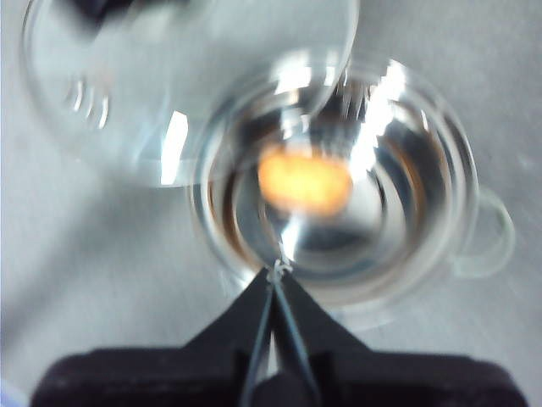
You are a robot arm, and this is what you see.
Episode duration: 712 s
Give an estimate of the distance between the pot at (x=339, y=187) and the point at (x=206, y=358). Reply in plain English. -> Measured point to point, the pot at (x=339, y=187) and the point at (x=206, y=358) are 0.292 meters apart.
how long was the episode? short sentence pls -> The episode lasted 712 s.
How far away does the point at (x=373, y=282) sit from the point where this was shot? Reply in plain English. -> In this image, the depth of the point at (x=373, y=282) is roughly 0.346 meters.
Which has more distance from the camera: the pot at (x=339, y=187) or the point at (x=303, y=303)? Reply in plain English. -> In terms of distance to the camera, between the point at (x=303, y=303) and the pot at (x=339, y=187) the larger belongs to the pot at (x=339, y=187).
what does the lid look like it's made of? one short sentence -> It looks like clear glass or see-through plastic.
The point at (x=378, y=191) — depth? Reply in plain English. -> Relative to the camera, the point at (x=378, y=191) sits at a depth of 0.406 meters.
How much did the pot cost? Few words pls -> Can't tell from the photo.
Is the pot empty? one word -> No
